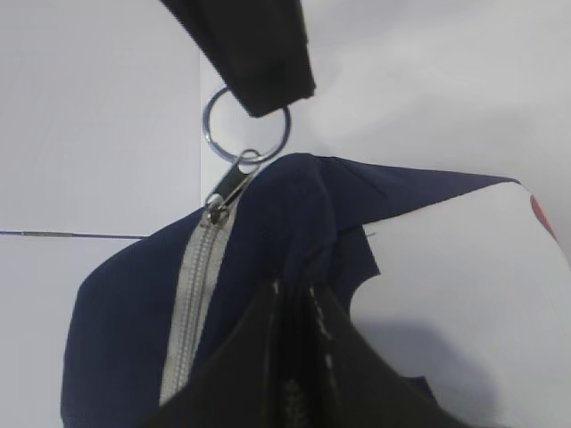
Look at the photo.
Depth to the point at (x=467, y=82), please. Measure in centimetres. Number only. 29.5
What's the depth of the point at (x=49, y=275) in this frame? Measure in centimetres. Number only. 44.0
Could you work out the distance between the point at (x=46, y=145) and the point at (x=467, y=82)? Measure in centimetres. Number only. 40.4
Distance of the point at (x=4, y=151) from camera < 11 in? no
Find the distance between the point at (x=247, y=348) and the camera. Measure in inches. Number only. 3.3
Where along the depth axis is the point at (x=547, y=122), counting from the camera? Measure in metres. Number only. 0.256
